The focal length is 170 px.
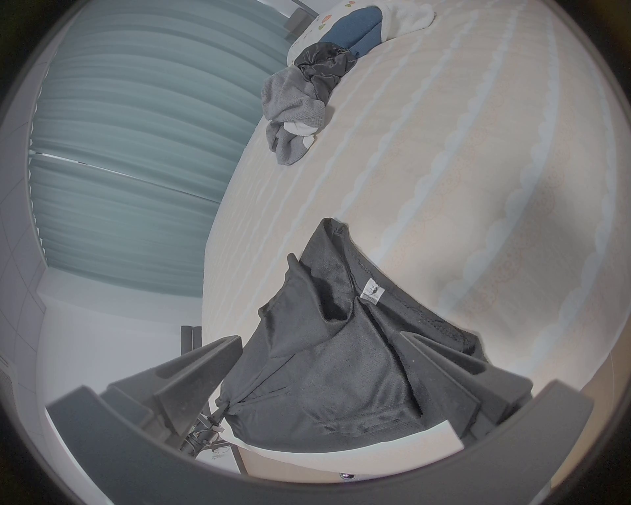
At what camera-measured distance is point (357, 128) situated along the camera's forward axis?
216 mm

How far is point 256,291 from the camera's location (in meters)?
0.356

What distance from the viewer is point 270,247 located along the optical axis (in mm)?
339

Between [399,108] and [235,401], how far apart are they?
26.53 inches

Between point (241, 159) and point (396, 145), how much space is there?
1.098 meters

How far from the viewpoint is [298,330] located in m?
0.207

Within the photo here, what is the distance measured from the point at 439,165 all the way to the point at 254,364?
41.1cm

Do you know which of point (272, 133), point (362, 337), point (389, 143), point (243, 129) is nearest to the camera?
point (362, 337)

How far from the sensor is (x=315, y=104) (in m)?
0.252

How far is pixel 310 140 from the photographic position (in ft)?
0.968

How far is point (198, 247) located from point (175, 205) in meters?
0.555

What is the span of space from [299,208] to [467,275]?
0.252 m

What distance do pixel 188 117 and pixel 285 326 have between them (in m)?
1.615

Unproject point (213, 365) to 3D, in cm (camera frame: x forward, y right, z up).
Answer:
(6.2, -4.6, -5.1)

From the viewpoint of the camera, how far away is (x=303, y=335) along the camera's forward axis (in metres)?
0.199

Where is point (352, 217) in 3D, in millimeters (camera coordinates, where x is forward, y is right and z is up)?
(198, 45, 42)

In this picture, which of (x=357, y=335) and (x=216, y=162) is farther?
(x=216, y=162)

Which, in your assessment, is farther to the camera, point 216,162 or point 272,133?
point 216,162

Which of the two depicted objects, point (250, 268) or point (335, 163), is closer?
point (335, 163)

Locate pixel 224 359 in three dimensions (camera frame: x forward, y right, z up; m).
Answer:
(0.071, -0.045, -0.053)

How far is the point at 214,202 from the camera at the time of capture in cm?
146.9

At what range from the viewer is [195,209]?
142.8 cm

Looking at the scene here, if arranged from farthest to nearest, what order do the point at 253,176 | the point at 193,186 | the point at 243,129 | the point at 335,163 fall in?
1. the point at 193,186
2. the point at 243,129
3. the point at 253,176
4. the point at 335,163
